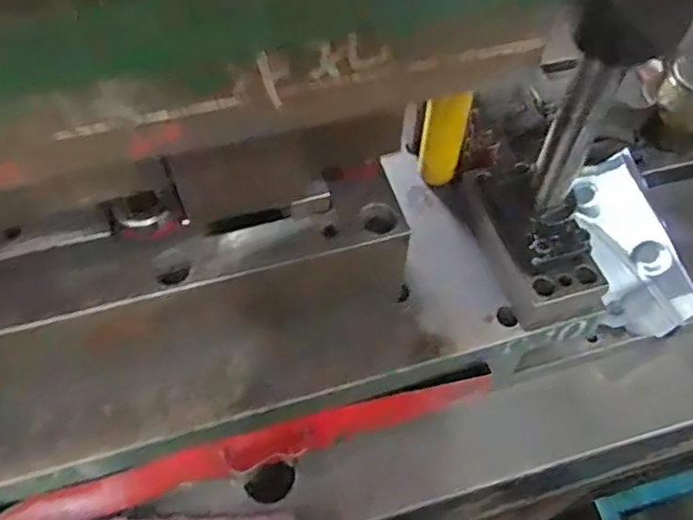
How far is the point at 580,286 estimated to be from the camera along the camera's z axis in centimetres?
52.3

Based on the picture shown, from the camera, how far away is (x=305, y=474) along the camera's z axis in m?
0.60

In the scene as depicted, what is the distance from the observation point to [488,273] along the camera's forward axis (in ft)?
1.90

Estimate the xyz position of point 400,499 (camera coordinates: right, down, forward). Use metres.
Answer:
(0.053, 0.230, 0.619)

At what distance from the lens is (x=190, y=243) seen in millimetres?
455

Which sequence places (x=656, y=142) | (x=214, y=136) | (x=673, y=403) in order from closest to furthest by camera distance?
(x=214, y=136) < (x=673, y=403) < (x=656, y=142)

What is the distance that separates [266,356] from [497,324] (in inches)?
8.04

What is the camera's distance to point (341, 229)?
48.7 centimetres

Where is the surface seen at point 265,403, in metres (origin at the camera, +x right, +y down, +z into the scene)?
(-0.068, 0.118, 0.525)

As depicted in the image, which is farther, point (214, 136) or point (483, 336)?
point (483, 336)

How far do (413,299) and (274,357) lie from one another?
0.13 meters

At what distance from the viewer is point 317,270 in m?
0.56

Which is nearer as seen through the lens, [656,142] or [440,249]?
[440,249]

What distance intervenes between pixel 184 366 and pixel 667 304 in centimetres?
48.1

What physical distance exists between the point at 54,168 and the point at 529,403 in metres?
0.54

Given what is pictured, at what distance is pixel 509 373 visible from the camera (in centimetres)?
63.2

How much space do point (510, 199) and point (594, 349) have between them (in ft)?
0.74

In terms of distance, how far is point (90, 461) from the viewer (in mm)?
497

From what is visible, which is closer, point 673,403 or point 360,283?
point 360,283

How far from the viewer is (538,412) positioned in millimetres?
660

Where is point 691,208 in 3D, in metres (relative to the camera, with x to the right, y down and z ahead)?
(0.443, -0.067, 0.787)

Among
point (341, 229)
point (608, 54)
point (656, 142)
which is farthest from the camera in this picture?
point (656, 142)

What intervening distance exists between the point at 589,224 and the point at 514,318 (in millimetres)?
191
